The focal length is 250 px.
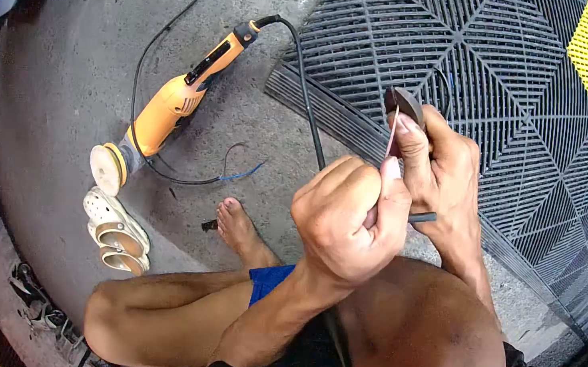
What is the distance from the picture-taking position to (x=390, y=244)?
139 mm

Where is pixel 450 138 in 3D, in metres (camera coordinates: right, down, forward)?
(0.107, -0.032, 0.143)

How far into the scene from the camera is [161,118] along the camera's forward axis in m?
0.36

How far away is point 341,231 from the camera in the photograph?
13.0 cm

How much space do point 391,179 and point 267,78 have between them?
0.31m

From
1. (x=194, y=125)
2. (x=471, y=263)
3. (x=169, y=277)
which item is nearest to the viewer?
(x=471, y=263)

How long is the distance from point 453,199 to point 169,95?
393 mm

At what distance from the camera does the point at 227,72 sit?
1.257 feet

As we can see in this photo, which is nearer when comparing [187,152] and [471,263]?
[471,263]

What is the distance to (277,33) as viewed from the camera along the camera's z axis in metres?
0.34

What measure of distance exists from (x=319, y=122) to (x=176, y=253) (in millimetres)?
524

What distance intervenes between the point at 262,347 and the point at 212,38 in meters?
0.46

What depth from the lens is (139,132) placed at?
37.7 centimetres

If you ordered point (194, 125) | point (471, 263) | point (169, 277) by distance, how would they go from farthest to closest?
point (194, 125)
point (169, 277)
point (471, 263)

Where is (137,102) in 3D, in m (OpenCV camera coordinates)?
(-0.354, -0.176, 0.447)

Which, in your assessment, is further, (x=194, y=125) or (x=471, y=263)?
(x=194, y=125)

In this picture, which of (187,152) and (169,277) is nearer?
(169,277)

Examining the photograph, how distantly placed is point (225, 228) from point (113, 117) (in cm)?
40.4

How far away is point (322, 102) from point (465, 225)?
275 mm

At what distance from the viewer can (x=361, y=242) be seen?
137mm

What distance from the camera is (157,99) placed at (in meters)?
0.35

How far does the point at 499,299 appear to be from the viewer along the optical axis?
1.638 feet

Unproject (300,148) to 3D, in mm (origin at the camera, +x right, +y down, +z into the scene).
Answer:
(10, -58, 413)
